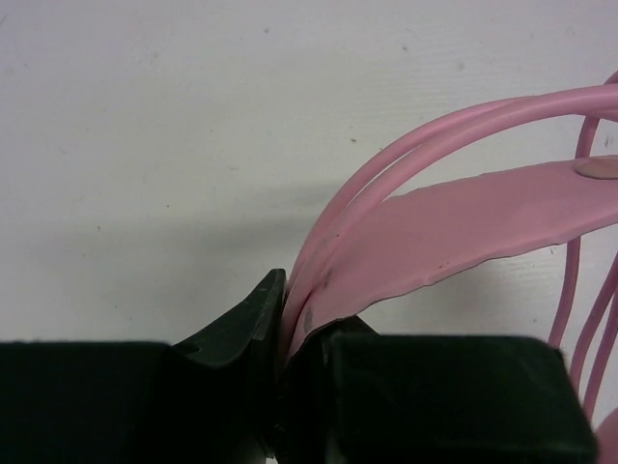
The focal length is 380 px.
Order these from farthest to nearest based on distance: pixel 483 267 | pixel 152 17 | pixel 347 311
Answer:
pixel 152 17
pixel 483 267
pixel 347 311

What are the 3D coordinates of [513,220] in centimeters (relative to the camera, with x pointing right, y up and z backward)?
(5.0, 0.3, -9.1)

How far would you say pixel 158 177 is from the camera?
279 millimetres

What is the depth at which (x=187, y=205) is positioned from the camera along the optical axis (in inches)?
10.91

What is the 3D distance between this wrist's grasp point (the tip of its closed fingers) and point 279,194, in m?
0.134

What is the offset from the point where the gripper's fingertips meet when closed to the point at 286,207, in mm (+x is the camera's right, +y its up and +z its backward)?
(-11, 34, -124)

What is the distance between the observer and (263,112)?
279 millimetres

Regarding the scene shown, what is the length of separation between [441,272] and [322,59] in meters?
0.237

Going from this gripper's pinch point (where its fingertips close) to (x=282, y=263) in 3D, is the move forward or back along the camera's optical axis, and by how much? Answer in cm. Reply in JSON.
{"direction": "forward", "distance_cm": 12.1}

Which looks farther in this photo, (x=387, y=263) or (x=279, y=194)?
(x=279, y=194)

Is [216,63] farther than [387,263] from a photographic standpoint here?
Yes

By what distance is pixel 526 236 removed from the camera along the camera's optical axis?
8.8 centimetres

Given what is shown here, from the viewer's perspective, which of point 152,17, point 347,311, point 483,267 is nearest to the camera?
point 347,311

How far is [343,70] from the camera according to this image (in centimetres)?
27.9

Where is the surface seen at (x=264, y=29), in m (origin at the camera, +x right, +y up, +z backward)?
(-0.034, 0.153, -0.283)

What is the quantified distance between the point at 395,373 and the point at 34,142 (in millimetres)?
344

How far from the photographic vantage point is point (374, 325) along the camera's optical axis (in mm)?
266

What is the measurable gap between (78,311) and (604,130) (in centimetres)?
40.8

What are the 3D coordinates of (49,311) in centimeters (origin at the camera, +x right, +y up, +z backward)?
(-19.3, -6.0, -27.6)

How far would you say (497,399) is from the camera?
0.099ft

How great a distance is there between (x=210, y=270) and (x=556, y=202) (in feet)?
0.748

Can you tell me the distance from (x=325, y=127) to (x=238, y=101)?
0.068 meters

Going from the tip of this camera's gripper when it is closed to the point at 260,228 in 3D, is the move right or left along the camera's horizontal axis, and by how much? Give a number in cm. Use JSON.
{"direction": "left", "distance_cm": 2.9}

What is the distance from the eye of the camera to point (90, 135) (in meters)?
0.284

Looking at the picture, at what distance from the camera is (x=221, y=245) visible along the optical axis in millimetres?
274

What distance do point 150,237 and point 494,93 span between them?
27.5 centimetres

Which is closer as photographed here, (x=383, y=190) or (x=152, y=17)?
(x=383, y=190)
